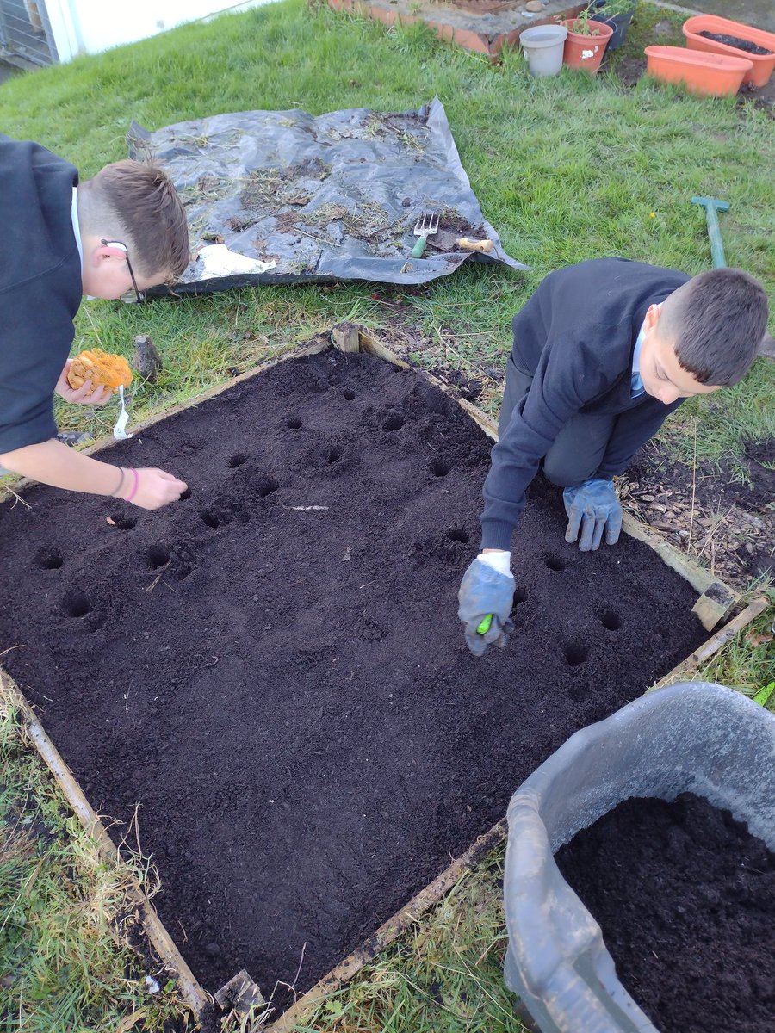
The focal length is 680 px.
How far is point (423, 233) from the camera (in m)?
3.645
